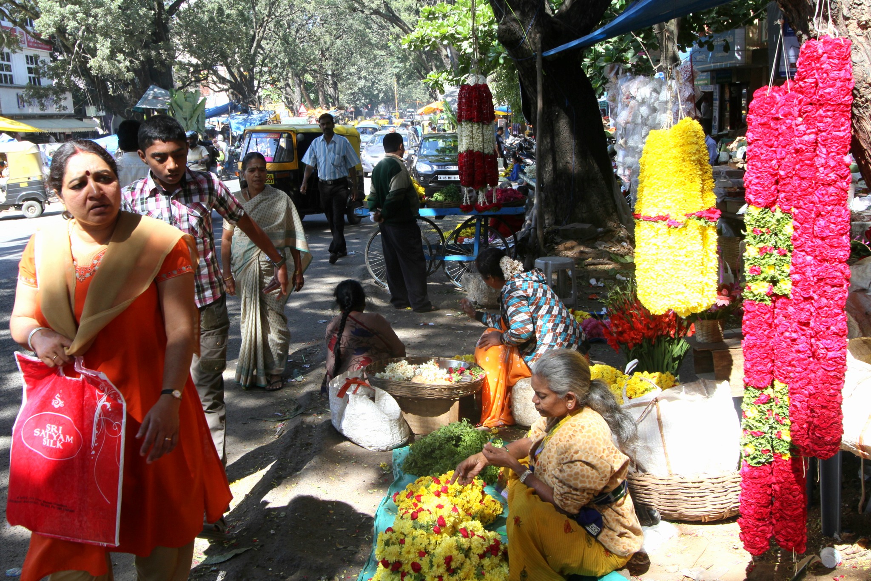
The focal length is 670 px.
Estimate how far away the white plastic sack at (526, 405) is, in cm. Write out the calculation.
Edges: (517, 381), (529, 427)
Physical size ≈ 32.2 cm
Size in pixels = √((529 - 517)² + (427 - 381)²) = 48 px
Depth = focal length · physical size / size in pixels = 670 · 32.2 / 48 = 449.5 cm
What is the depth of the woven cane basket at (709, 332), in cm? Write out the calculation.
Edges: (695, 331), (723, 331)
Physical size ≈ 17.9 cm
Size in pixels = 723 - 695 = 28 px
Depth = focal length · physical size / size in pixels = 670 · 17.9 / 28 = 428.3 cm
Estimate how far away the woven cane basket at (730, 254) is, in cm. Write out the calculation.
Edges: (735, 236), (733, 272)
Physical size ≈ 35.7 cm
Size in pixels = √((735 - 733)² + (272 - 236)²) = 36 px
Depth = focal length · physical size / size in pixels = 670 · 35.7 / 36 = 664.4 cm
